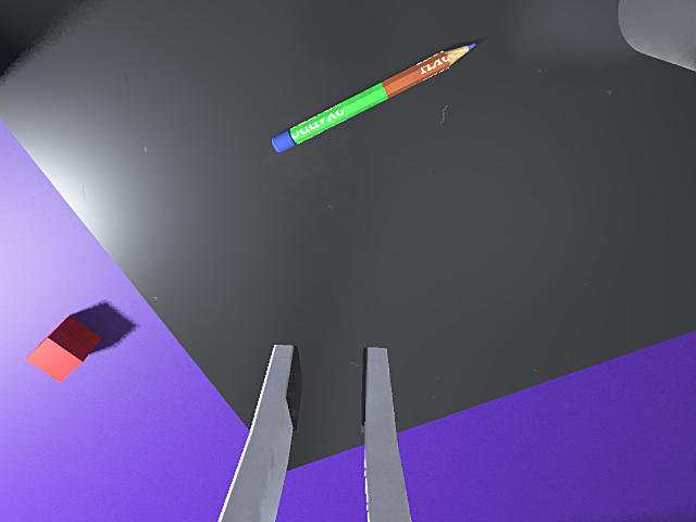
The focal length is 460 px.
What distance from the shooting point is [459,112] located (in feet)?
0.80

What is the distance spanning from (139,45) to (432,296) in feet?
0.70

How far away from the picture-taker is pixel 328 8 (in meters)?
0.22

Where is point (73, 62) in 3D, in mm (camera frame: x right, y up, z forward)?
(-138, 100, 230)

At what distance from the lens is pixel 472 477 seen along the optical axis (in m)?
0.37

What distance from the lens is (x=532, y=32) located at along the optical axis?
22.6cm

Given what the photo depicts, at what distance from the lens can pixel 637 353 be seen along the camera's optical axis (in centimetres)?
31.8

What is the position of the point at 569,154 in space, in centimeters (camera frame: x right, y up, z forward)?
(12.2, 5.9, 25.3)

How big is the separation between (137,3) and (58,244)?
0.482 feet

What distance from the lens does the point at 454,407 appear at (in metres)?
0.34

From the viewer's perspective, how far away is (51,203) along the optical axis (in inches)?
10.44

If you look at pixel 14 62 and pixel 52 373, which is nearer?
pixel 14 62

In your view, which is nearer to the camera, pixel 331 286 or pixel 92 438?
pixel 331 286

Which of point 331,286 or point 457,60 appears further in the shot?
point 331,286

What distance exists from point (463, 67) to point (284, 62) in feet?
0.30

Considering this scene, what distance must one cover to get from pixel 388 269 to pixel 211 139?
127 mm

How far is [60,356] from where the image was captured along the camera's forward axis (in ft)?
0.93
